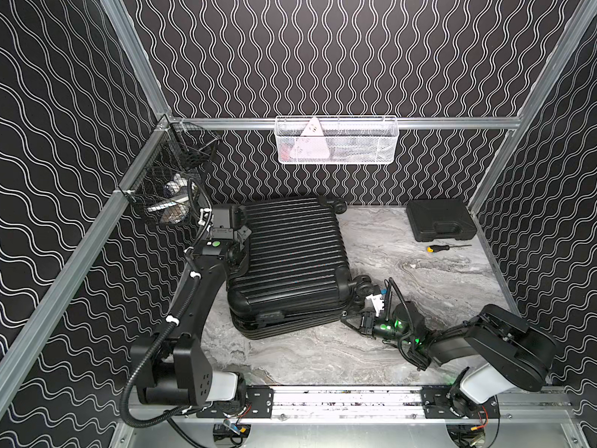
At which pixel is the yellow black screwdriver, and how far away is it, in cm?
(432, 248), 106.2 cm
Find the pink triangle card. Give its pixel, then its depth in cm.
(312, 144), 87.5 cm
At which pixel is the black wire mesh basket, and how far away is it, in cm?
(163, 187), 85.0 cm
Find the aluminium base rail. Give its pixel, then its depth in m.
(390, 404), 0.771 m
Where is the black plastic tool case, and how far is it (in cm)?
(447, 218), 109.8 cm
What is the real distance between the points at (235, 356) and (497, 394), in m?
0.680
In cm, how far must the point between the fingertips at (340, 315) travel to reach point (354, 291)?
9.2
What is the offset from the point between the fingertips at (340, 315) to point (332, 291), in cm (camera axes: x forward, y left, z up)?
-5.4, 2.3, 7.9
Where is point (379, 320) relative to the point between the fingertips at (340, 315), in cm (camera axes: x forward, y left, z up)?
-5.5, -10.3, 0.1
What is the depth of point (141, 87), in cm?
83.9
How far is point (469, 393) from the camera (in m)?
0.630
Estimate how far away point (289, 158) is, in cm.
92.1
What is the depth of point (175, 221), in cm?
79.3
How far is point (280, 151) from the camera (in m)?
0.905
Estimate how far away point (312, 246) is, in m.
0.834
